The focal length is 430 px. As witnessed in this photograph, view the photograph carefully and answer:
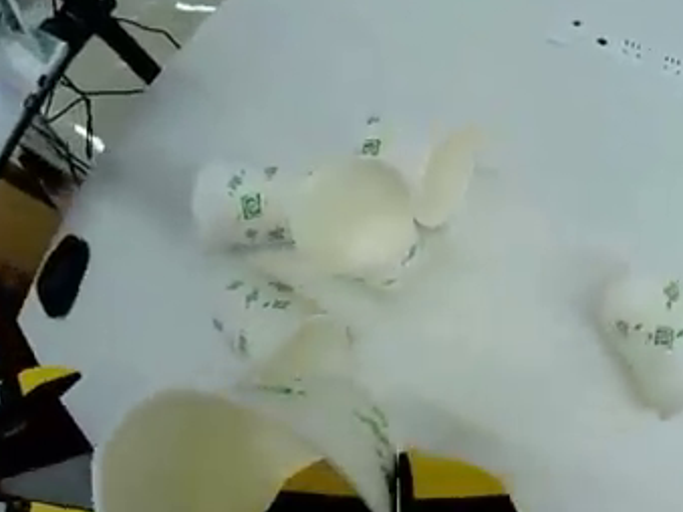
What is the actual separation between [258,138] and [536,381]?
323 mm

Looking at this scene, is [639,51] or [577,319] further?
[639,51]

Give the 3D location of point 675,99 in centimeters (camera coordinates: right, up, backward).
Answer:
(29.0, 13.9, -26.7)

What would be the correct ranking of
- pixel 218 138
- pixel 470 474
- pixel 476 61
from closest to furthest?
pixel 470 474, pixel 476 61, pixel 218 138

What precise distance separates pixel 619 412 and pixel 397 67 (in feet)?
1.136

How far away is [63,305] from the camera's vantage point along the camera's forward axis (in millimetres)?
410

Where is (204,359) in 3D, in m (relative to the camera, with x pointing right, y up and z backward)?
(-0.116, -0.086, -0.334)

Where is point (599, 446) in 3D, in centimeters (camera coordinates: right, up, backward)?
(16.2, -12.6, -21.6)

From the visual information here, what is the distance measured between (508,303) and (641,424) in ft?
0.419

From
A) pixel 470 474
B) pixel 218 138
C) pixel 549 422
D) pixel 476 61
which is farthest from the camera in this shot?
pixel 218 138

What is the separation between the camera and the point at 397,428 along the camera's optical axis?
266 millimetres

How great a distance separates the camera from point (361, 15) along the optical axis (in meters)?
0.419

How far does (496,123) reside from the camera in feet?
1.041

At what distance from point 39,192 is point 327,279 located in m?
1.987

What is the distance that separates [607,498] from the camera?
0.658ft

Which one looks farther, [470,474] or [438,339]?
[438,339]

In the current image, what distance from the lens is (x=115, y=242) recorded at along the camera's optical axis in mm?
422

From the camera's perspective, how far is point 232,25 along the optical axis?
496 mm

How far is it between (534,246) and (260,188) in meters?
0.198

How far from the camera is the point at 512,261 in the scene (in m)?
0.277

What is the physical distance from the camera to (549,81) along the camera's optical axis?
31.4 cm

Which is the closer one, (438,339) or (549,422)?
(549,422)

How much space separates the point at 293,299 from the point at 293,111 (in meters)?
0.211
